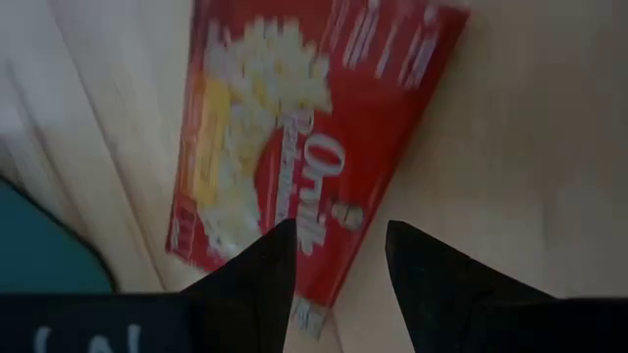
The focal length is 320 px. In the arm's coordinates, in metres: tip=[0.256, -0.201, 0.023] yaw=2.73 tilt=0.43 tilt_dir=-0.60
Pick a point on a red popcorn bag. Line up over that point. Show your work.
Red popcorn bag: at (315, 72)
Going straight down, the gripper lands at: (348, 231)
Error right in the picture ≈ -0.010 m
Error up in the picture ≈ 0.053 m
Picture right, in the arm's axes = (cos(yaw), sin(yaw)) = (cos(2.73), sin(2.73)) = (-0.916, 0.400)
Picture up, in the arm's axes = (-sin(yaw), cos(yaw)) = (-0.400, -0.916)
Move = error right × picture right + error up × picture up = -0.010 × (-0.916, 0.400) + 0.053 × (-0.400, -0.916) = (-0.012, -0.053) m
Target = tip + move = (0.256, -0.201) + (-0.012, -0.053) = (0.244, -0.254) m
Length of the move = √((-0.012)² + (-0.053)²) = 0.054 m
Lined up already (within 0.02 m)? 0.054 ≥ 0.02, so no
